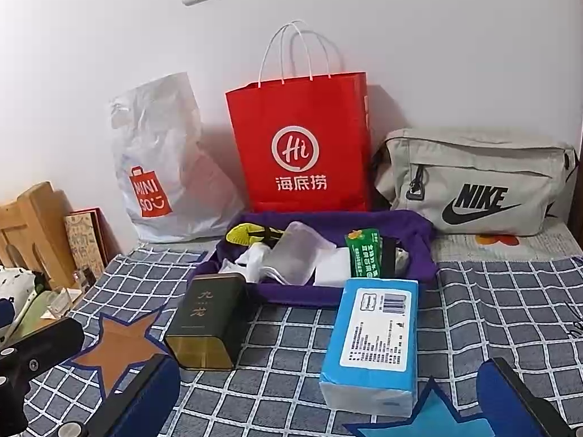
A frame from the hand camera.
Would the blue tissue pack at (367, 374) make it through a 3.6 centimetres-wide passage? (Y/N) N
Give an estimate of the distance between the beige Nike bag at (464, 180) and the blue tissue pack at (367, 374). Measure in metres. Roughly 0.385 metres
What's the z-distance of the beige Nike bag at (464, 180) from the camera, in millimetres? Roughly 547 millimetres
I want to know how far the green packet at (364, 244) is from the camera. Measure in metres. Roughly 0.526 metres
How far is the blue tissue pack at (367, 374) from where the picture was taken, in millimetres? Roughly 315 millimetres
